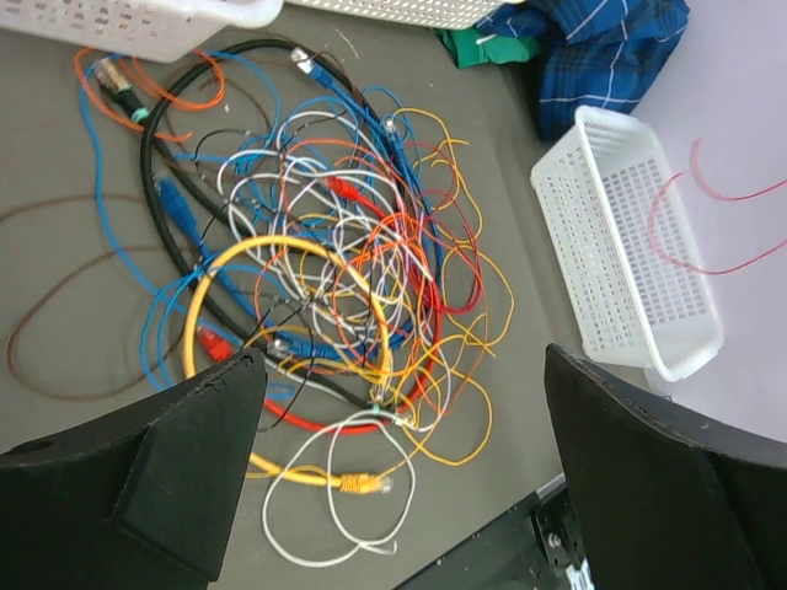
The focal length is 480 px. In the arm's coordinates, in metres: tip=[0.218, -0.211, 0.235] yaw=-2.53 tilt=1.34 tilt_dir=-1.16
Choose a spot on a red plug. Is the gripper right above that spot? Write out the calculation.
Red plug: at (217, 347)
Where the gripper would land: (187, 425)
Error right in the image ≈ 0.008 m
Error up in the image ≈ 0.052 m
Image right, in the arm's axes = (cos(yaw), sin(yaw)) = (cos(-2.53), sin(-2.53)) = (-0.819, -0.574)
Image up, in the arm's axes = (-sin(yaw), cos(yaw)) = (0.574, -0.819)
Move = error right * image right + error up * image up = 0.008 * (-0.819, -0.574) + 0.052 * (0.574, -0.819) = (0.023, -0.047) m
Goal = tip + move = (0.218, -0.211) + (0.023, -0.047) = (0.241, -0.258) m
Length of the move = sqrt(0.023^2 + (-0.047)^2) = 0.052 m
Lined up (within 0.02 m)? 0.052 >= 0.02, so no
